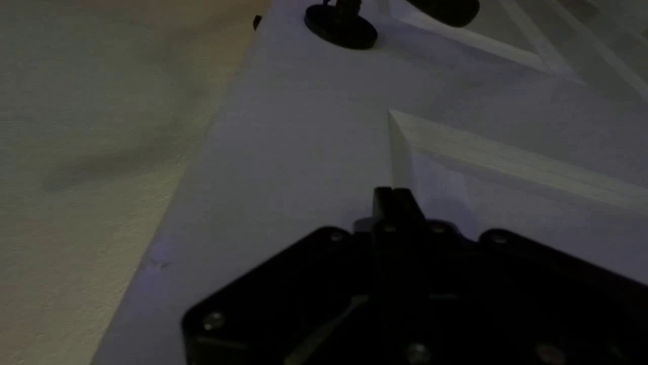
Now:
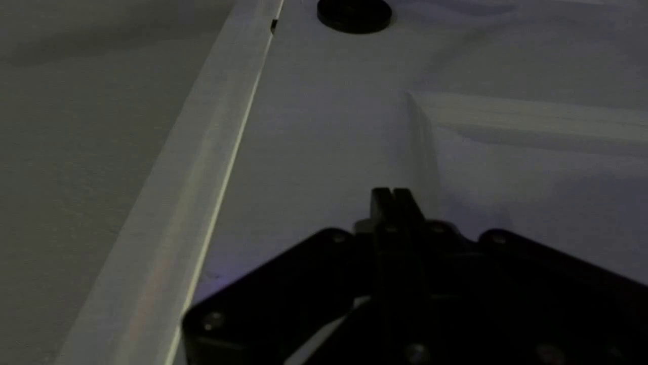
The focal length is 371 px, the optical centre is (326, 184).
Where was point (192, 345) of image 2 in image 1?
on the gripper
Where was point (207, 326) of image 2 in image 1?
on the gripper
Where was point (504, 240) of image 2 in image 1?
on the gripper
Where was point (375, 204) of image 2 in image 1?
on the gripper
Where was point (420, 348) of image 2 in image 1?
on the gripper
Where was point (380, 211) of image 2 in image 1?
on the gripper
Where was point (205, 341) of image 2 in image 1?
on the gripper
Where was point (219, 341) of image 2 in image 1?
on the gripper
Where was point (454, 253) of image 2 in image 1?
on the gripper
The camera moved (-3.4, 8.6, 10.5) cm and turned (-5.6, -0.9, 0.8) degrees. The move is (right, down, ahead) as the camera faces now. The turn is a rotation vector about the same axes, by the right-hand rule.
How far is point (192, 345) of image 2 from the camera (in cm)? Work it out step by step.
Same point in image 1: it moves with the camera, so can't triangulate
Depth ≈ 8.0 cm
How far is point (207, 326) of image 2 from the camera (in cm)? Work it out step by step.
Same point in image 1: it moves with the camera, so can't triangulate
Depth ≈ 8.4 cm
